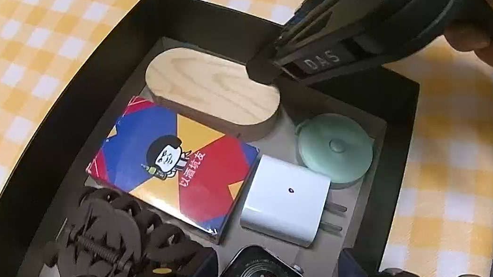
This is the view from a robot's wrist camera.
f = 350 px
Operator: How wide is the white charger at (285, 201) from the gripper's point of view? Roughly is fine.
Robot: 4 cm
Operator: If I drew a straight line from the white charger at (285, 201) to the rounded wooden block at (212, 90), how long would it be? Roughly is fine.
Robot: 8 cm
